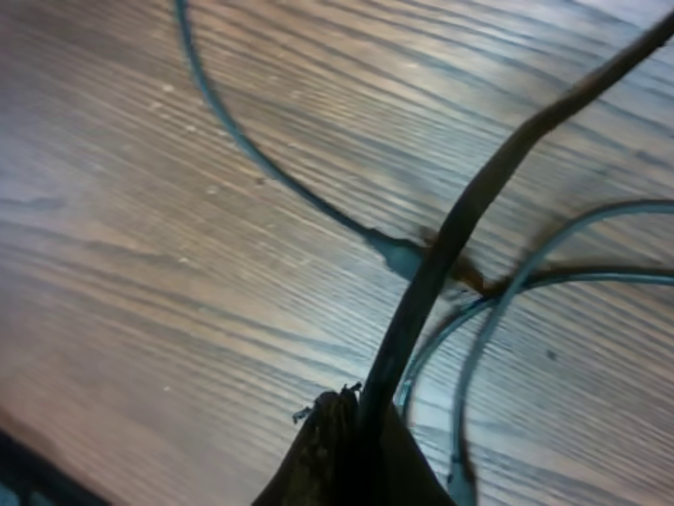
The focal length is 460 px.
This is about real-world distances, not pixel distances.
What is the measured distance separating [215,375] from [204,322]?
0.101 feet

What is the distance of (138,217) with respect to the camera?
0.775ft

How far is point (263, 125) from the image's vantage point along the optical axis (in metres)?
0.193

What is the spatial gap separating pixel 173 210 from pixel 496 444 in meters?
0.183

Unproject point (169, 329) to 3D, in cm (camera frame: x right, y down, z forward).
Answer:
(-8.9, 4.1, 25.0)

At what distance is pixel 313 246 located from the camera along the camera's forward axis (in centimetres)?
19.9

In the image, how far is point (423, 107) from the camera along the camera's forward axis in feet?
0.539

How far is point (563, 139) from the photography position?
5.83 inches

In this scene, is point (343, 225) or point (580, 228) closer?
point (580, 228)

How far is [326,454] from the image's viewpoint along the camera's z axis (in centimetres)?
6.6

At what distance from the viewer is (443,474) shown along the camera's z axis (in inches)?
8.09

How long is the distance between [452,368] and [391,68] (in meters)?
0.122

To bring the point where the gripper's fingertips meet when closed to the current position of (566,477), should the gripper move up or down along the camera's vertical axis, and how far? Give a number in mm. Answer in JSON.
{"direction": "down", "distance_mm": 58}

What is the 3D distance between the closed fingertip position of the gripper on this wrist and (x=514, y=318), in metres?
0.100

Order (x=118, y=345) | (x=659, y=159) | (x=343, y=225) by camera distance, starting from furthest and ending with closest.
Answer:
(x=118, y=345), (x=343, y=225), (x=659, y=159)

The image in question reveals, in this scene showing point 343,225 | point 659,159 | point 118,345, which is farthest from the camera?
point 118,345

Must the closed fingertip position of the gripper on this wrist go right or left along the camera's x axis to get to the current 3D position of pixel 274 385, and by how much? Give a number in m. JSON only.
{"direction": "left", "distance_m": 0.037}

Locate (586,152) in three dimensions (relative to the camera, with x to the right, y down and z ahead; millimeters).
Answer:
(83, -34, 146)

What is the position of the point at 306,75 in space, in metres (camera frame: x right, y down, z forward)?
(-0.011, -0.069, 0.179)

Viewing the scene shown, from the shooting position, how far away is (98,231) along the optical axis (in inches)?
9.88

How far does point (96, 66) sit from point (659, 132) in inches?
9.28

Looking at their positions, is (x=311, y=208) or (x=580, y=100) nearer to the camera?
(x=580, y=100)

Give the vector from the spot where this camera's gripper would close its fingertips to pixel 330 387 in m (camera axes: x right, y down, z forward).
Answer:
(-0.009, 0.029, 0.122)

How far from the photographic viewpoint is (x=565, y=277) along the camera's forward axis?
0.160 meters

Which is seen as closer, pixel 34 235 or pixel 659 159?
pixel 659 159

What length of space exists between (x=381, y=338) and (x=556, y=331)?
0.234ft

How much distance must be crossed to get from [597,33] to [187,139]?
0.167 meters
